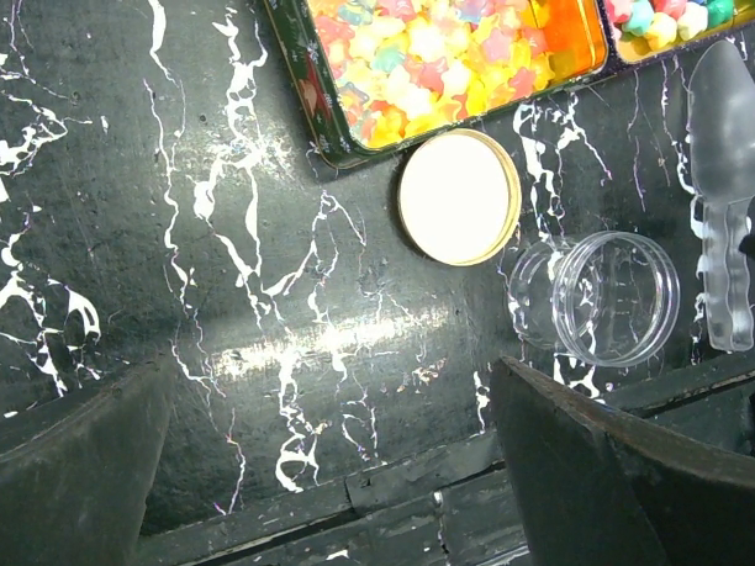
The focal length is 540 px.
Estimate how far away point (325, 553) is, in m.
0.346
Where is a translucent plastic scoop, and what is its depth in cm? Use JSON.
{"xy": [738, 142], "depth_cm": 38.2}
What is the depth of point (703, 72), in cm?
39.8
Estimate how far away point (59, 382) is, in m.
0.285
